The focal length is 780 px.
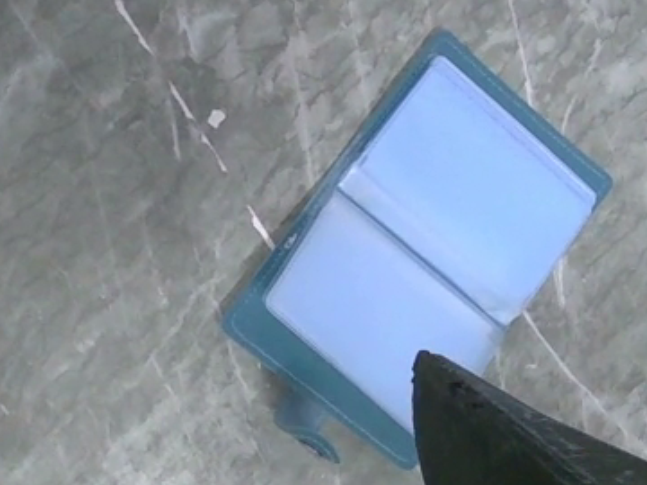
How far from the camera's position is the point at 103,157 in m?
0.300

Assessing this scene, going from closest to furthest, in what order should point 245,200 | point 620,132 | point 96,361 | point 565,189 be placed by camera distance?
point 96,361
point 245,200
point 565,189
point 620,132

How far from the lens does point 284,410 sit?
0.319 m

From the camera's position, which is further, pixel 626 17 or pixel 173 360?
pixel 626 17

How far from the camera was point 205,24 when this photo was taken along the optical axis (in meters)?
0.313

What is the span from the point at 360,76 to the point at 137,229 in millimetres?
113

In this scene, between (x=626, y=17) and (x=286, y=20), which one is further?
(x=626, y=17)

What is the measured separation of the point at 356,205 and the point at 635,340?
151 millimetres

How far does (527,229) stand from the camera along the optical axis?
1.123 ft

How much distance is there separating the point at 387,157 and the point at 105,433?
0.523 feet

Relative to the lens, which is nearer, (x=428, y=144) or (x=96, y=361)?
(x=96, y=361)

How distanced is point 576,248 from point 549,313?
0.032m

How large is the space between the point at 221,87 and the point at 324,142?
48 millimetres

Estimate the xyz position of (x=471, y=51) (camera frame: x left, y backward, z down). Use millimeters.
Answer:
(-62, -350, -82)

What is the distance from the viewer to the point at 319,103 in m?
0.328

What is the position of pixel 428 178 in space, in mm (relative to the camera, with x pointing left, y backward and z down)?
(-42, -329, -26)

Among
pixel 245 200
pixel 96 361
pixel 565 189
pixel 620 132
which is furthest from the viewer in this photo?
pixel 620 132

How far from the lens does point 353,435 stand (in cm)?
33.0

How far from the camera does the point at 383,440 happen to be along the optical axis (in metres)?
0.323

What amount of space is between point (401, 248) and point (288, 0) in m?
0.112

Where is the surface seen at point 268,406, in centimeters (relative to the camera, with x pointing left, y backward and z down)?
(2.3, -31.9, 6.8)

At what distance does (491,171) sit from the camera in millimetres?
338

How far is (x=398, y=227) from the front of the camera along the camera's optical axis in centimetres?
32.5
